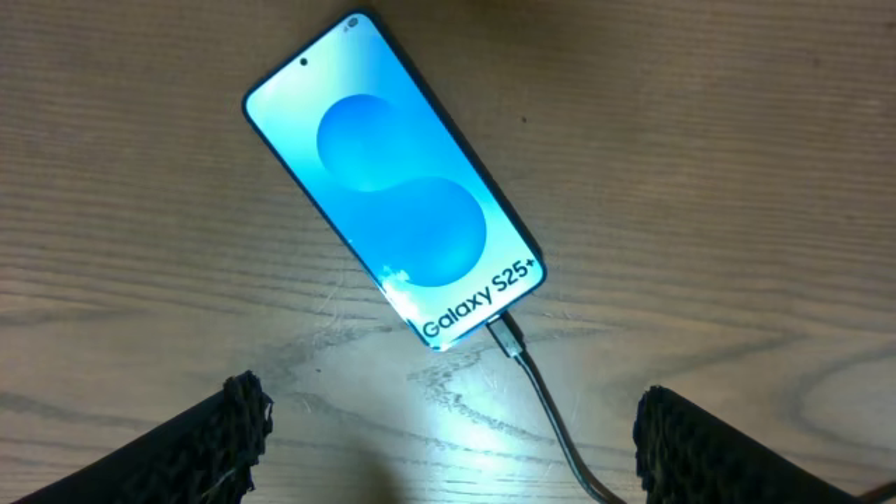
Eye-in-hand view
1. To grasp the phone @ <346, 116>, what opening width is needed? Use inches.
About 3.0 inches
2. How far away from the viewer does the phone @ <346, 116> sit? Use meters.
About 0.211 meters
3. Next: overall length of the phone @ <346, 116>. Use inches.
About 6.2 inches
